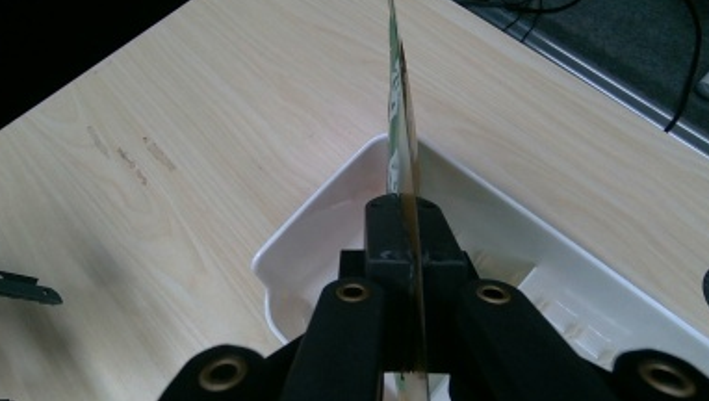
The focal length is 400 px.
Input: depth of point x=407, y=364
Measure in centimetres.
Output: roughly 8.1 cm
Input: Which object lies further away from the lens, point x=598, y=84 or point x=370, y=329?
Output: point x=598, y=84
Input: Give the depth of point x=541, y=123 relative to the camera. Measure in centimetres.
Output: roughly 33.9 cm
Input: Point x=598, y=84 is how far from point x=154, y=221? Measure in centimetres.
Output: roughly 118.1 cm
Input: please estimate depth for point x=154, y=221
Measure in centimetres.
Output: roughly 33.8 cm
